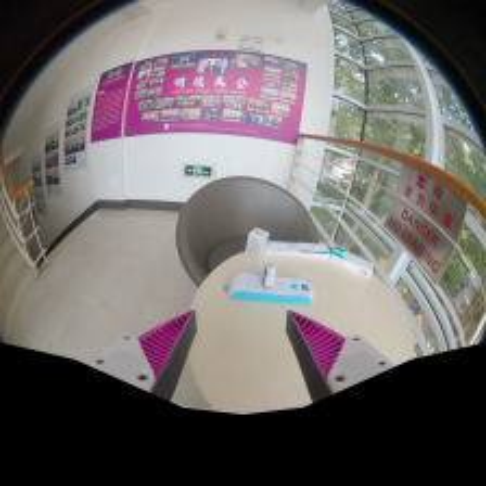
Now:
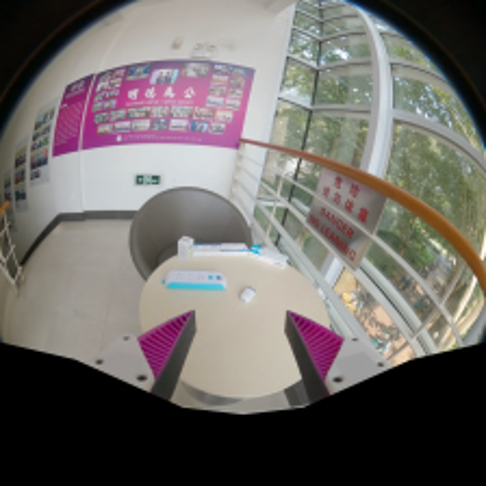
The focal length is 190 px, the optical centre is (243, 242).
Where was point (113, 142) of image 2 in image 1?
[160, 129]
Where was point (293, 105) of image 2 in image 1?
[348, 103]
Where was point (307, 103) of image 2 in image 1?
[360, 102]
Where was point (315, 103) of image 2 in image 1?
[368, 103]
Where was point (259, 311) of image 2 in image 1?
[351, 333]
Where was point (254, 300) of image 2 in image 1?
[345, 318]
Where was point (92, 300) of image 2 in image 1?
[124, 293]
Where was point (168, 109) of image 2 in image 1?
[219, 99]
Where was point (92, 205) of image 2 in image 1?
[135, 193]
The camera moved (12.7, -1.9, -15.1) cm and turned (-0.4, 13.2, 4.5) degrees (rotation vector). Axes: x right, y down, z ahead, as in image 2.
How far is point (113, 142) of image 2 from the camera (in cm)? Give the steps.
In image 1: (160, 129)
Lens distortion: too large to triangulate
Estimated depth ≈ 167.6 cm
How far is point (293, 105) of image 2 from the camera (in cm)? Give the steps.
In image 1: (348, 103)
Lens distortion: too large to triangulate
Estimated depth ≈ 209.6 cm
